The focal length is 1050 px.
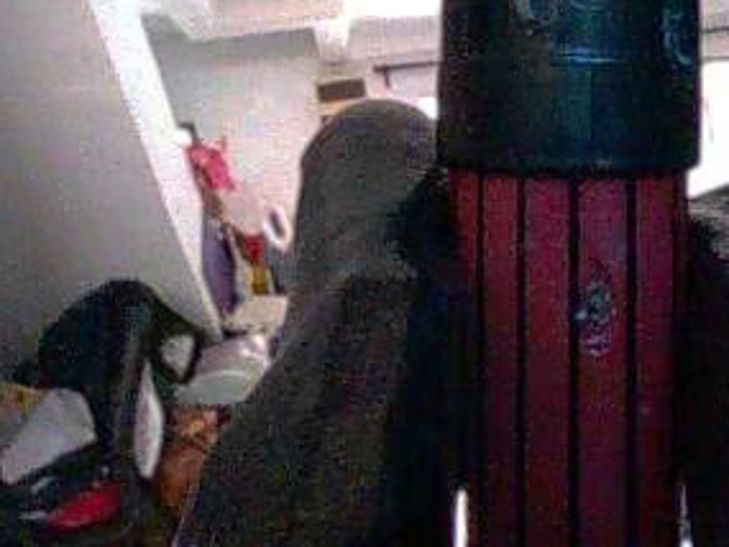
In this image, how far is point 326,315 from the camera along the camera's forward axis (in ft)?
0.240

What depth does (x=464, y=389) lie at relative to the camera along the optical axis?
0.086m

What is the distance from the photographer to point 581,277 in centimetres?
8.2

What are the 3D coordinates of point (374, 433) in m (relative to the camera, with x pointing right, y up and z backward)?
(0.001, -0.009, -0.064)

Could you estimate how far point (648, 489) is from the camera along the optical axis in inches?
3.35

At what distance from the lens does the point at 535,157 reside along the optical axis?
80mm

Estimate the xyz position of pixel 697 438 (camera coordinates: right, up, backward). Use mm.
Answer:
(26, -13, -81)

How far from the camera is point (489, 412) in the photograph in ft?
0.283

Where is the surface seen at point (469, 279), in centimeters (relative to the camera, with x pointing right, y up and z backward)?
(0.9, 0.0, -8.5)

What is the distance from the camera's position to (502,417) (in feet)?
0.281

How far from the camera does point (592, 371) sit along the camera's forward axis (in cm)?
8.3

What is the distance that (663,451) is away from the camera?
0.278ft
